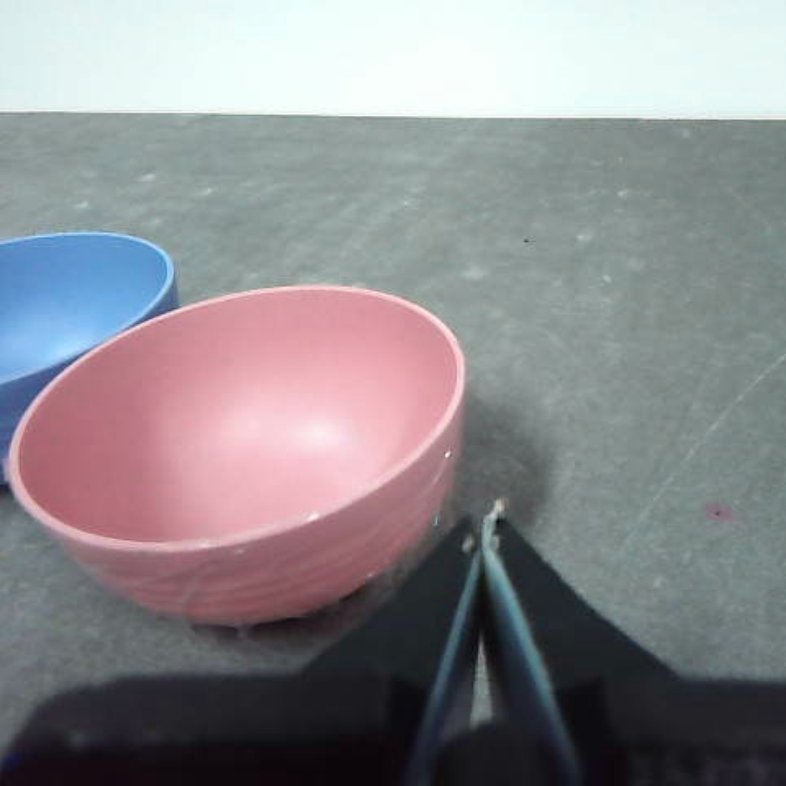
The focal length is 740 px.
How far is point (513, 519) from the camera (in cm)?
29.8
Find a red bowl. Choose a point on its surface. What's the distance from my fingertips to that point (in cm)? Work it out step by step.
Where the fingertips would meet: pixel (482, 533), depth ≈ 13.4 cm
Red bowl: pixel (248, 444), depth ≈ 31.7 cm
Forward = object depth − fingertip depth = 31.7 − 13.4 = 18.3 cm
Right of the fingertips ≈ -10.1 cm
Down from the fingertips ≈ -0.3 cm
Total distance = √(forward² + right² + down²) = √(18.3² + (-10.1)² + (-0.3)²) = 20.9 cm
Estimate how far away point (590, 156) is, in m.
0.641
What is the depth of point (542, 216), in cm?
54.3
